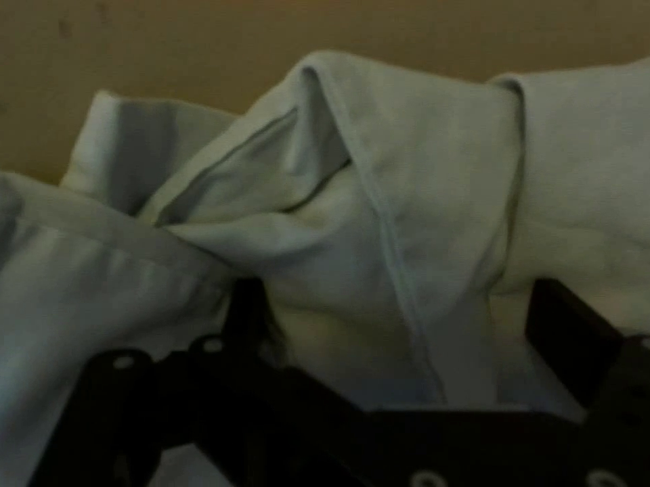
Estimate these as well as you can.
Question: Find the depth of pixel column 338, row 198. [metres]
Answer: 0.136 m

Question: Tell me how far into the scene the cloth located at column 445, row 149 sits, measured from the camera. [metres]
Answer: 0.141 m

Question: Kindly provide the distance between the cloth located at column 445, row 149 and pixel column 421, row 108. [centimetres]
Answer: 1.3 cm

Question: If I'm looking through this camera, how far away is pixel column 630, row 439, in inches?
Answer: 3.2 in

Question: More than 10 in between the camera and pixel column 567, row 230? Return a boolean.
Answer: false

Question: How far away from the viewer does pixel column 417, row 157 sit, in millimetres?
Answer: 137 mm

